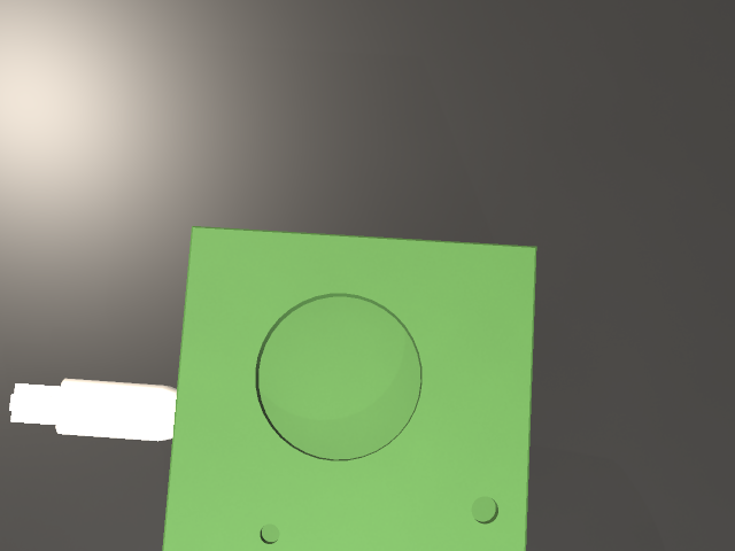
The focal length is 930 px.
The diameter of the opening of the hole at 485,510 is 0.7 cm.
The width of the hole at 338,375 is 4.4 cm.
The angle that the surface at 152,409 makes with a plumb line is 90 degrees.
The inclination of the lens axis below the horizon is 82 degrees.
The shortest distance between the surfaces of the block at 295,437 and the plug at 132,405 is 0.7 cm.
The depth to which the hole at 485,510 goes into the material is 0.5 cm.
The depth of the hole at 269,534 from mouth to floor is 0.4 cm.
